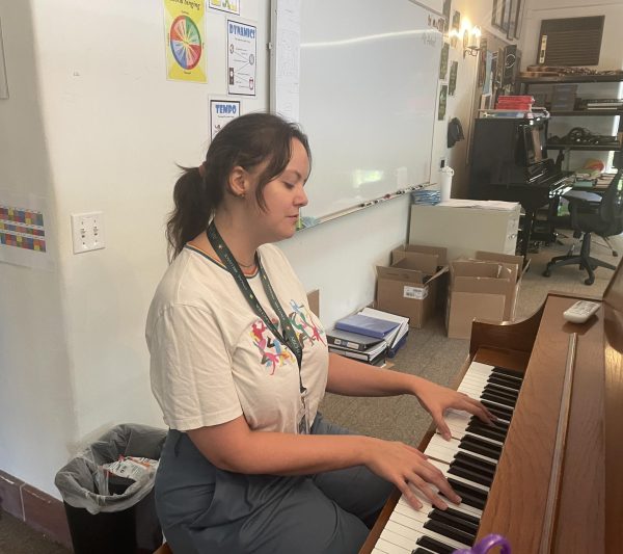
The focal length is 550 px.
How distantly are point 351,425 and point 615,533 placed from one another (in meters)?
1.83

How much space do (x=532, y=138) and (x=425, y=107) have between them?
1.65 meters

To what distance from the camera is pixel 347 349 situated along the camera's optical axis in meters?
2.87

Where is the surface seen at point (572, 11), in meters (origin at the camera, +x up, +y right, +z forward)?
(2.98, 2.94, 6.18)

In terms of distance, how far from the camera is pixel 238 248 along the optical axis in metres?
1.07

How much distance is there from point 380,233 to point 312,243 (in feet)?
3.20

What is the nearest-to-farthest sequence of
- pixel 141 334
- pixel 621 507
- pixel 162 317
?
pixel 621 507 → pixel 162 317 → pixel 141 334

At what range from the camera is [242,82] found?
6.54 ft

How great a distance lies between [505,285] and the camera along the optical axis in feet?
10.5

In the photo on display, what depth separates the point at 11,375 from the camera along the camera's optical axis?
1.67 m

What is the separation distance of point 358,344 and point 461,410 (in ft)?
5.47

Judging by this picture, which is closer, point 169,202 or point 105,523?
point 105,523

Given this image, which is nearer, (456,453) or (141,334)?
(456,453)

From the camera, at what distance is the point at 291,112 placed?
7.52 ft

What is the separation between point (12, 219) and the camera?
1468mm

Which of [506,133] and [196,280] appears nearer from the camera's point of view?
[196,280]

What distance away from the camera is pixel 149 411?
1.81m

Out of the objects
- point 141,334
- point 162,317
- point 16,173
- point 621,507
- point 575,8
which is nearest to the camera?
point 621,507

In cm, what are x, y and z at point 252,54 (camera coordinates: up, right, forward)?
(82, -22, 202)

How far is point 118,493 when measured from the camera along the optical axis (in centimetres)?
154

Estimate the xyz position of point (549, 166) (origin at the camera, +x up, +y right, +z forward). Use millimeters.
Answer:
(1096, 2374, 5473)

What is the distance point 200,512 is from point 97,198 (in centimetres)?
89

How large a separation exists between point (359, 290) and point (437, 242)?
0.91 m
